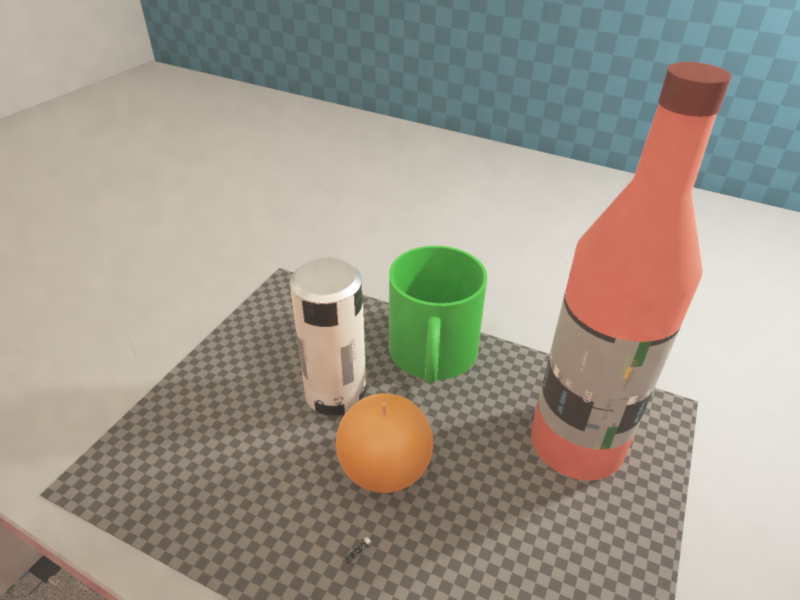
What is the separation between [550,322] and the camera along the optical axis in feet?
1.99

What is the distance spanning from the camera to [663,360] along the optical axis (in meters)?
0.39

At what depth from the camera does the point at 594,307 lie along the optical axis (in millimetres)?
367

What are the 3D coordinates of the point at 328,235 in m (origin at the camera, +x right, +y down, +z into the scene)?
(-0.087, -0.078, 0.722)

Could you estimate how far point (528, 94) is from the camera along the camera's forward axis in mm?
867

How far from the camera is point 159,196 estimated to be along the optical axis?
788mm

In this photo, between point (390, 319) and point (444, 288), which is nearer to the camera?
point (390, 319)

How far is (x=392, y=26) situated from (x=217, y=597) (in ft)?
2.65

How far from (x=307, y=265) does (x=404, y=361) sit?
0.472ft

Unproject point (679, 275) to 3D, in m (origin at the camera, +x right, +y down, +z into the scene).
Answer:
(0.160, -0.014, 0.342)

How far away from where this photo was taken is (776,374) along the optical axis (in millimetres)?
554

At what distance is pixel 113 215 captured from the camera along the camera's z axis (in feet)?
2.46

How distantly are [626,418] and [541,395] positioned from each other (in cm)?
6.7

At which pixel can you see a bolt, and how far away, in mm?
[357,550], 413 mm

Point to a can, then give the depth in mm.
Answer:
(330, 334), 443 mm

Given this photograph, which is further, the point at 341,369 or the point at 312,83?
the point at 312,83

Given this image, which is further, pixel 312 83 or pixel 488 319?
pixel 312 83

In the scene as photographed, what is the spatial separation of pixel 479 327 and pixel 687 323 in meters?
0.23

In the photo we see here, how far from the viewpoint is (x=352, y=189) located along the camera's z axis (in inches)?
31.78
